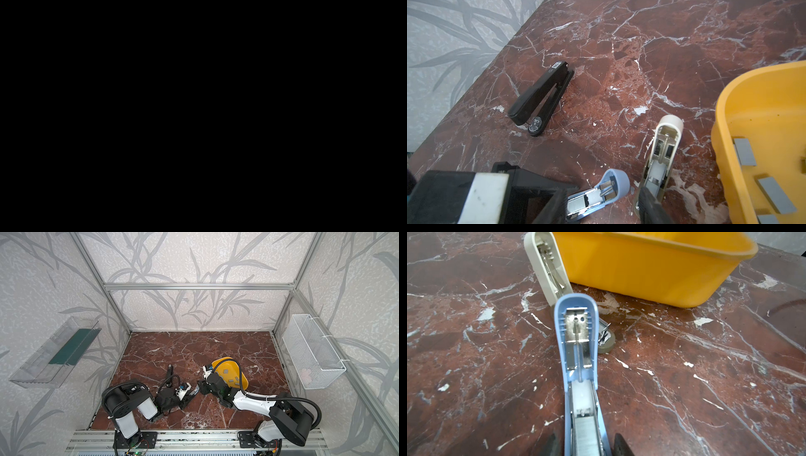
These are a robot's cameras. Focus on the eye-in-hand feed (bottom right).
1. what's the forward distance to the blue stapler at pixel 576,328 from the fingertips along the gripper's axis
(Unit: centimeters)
Approximately 4cm
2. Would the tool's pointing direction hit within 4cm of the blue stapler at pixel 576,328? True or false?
False
